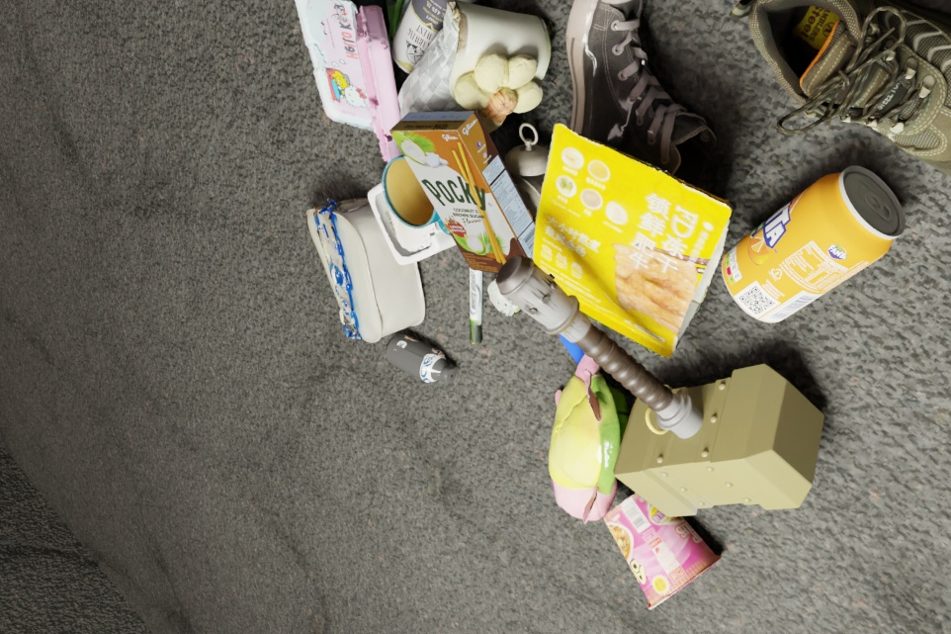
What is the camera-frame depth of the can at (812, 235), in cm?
76.1
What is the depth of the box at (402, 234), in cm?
109.5
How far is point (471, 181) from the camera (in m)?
0.904
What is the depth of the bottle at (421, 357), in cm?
121.2
